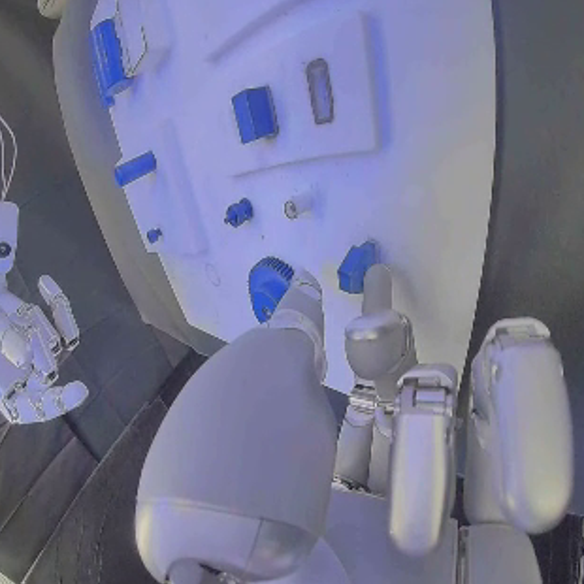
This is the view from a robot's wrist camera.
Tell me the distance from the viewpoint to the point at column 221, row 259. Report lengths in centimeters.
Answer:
Estimated at 24.3 cm.
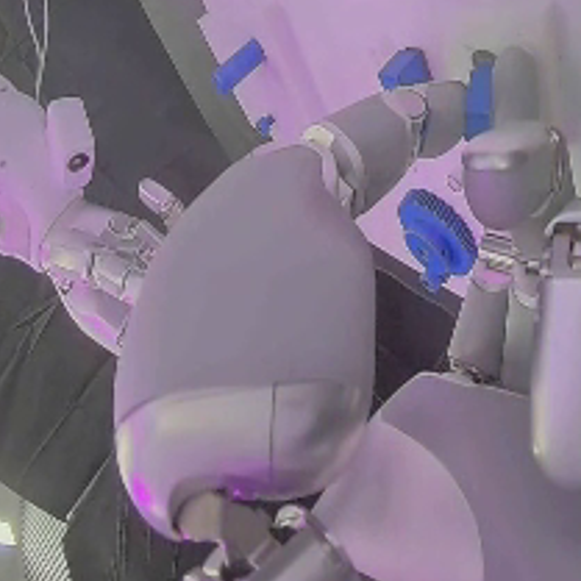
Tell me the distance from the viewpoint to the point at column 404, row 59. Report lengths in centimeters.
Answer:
Estimated at 13.1 cm.
